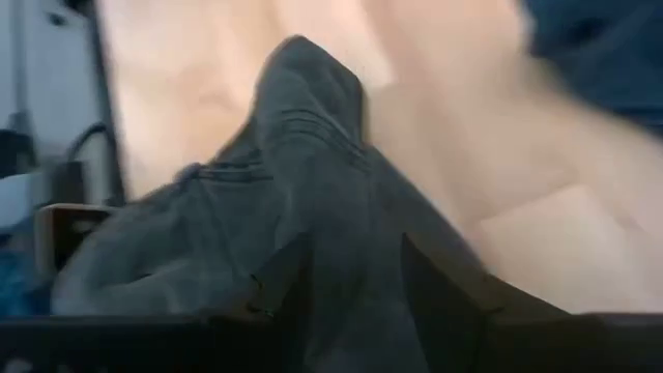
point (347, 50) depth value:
193 mm
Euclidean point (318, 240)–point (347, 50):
110 mm
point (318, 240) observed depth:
164 mm
